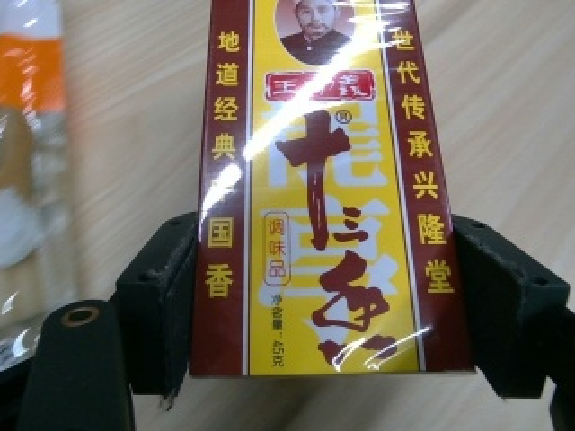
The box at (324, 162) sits 8.7 centimeters from the camera.
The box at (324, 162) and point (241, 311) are 3.7 centimeters apart.
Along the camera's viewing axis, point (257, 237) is 8.1 centimeters out.
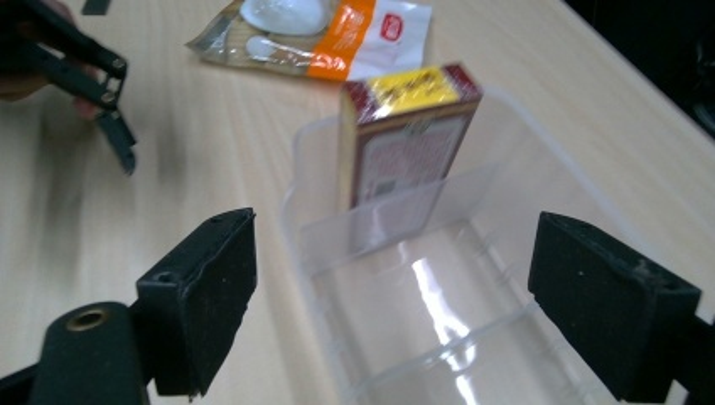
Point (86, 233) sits 24.5 centimeters from the camera.
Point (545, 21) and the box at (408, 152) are 36.5 centimeters apart.
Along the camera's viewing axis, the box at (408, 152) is 17.6 centimeters out.
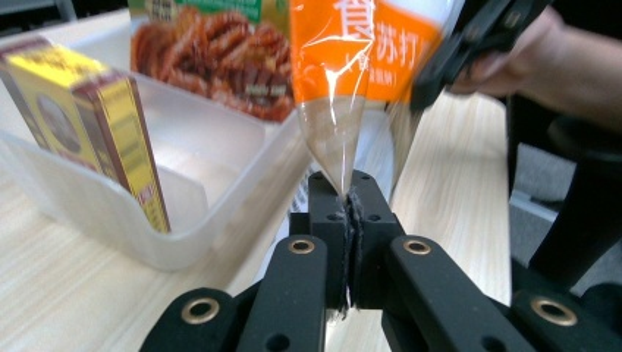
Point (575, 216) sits 39.3 centimeters from the camera.
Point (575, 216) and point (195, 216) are 44.6 centimeters apart.
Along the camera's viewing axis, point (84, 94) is 12.9 centimeters out.
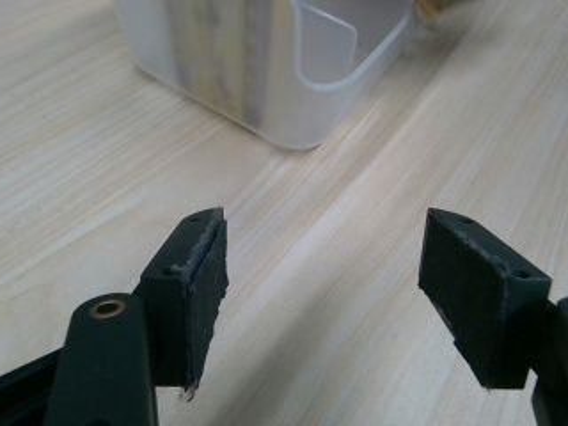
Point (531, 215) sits 20.2 centimeters from the camera.
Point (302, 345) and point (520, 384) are 9.1 centimeters apart.
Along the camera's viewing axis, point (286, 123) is 18.7 centimeters out.
